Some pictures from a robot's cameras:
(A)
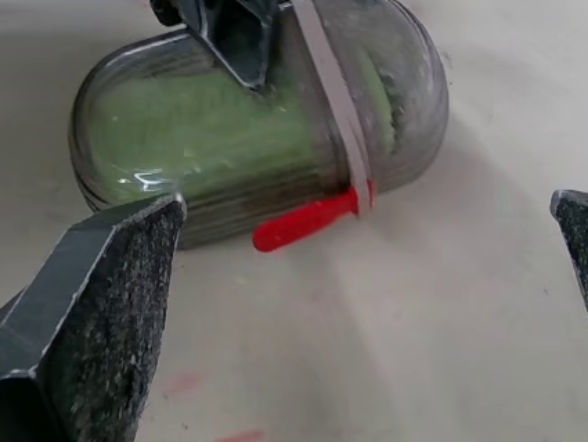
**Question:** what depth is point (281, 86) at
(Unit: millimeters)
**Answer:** 153

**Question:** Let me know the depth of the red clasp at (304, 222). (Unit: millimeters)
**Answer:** 157

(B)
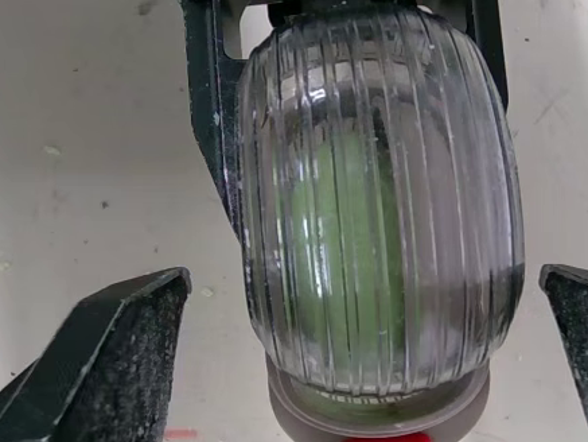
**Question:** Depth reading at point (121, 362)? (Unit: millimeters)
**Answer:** 72

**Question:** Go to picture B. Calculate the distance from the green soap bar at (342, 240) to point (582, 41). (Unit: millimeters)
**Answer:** 162

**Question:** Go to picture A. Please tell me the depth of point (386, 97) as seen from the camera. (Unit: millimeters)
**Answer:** 156

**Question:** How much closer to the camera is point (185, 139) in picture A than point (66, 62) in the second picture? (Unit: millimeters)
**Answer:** 41

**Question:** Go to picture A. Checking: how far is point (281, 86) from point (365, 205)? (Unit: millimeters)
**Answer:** 42

